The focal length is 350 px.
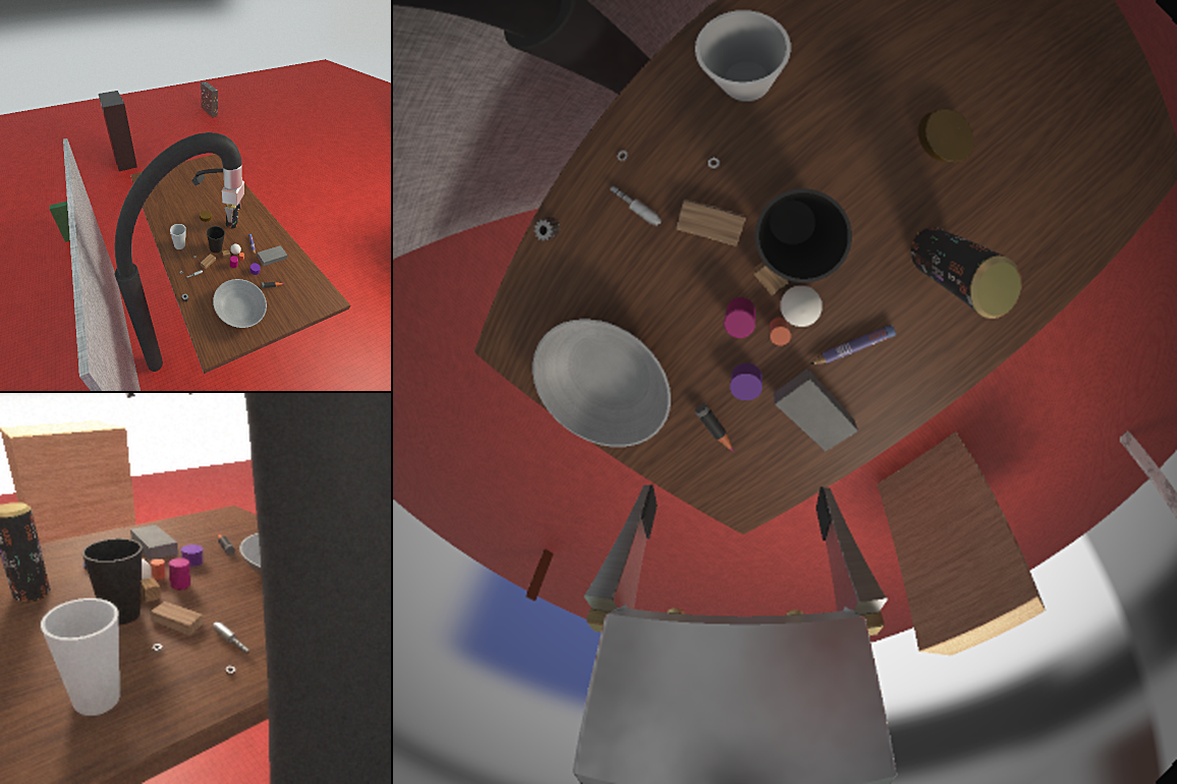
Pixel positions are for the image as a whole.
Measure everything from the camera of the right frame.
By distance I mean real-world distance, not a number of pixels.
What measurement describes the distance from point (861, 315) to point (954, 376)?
6.57 inches

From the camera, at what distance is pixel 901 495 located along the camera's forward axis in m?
1.70

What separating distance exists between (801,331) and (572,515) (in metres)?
2.30

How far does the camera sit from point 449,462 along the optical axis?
1.67 m

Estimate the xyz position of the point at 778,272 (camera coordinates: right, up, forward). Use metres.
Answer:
(-0.003, 0.093, 0.263)

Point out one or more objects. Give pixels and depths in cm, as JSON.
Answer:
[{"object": "cap", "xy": [746, 381], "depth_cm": 40.1}, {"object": "can", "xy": [968, 272], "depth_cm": 24.3}, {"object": "cup", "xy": [803, 235], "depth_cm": 33.3}, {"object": "cylinder", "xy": [739, 318], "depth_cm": 34.1}, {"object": "ball", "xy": [801, 306], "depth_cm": 33.7}, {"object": "block", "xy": [769, 279], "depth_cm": 33.7}]

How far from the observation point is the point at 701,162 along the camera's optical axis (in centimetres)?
28.6

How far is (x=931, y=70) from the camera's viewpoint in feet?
0.77

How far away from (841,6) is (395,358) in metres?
2.60

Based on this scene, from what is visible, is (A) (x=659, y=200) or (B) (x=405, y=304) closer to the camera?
(A) (x=659, y=200)

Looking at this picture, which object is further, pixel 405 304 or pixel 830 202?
pixel 405 304

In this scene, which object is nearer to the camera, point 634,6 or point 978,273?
point 978,273

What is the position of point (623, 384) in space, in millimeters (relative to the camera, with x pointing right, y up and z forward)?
(-203, 9, 416)

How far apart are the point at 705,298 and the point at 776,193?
13.5 cm

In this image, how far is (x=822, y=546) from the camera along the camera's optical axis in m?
2.21

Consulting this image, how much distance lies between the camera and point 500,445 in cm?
158.9

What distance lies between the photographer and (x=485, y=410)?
1.45m

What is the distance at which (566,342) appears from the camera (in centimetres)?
36.2
